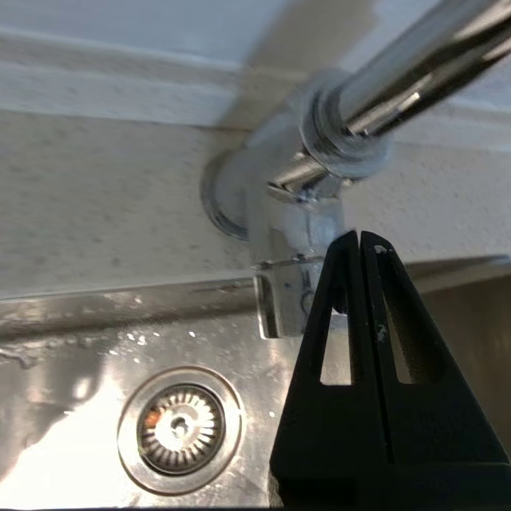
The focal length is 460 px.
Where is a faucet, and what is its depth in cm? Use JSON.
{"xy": [317, 147], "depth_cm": 14.6}
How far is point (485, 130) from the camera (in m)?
0.34
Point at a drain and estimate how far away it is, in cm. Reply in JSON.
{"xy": [178, 433], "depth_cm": 43.5}
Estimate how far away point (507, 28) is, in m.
0.09
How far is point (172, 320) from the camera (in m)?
0.44
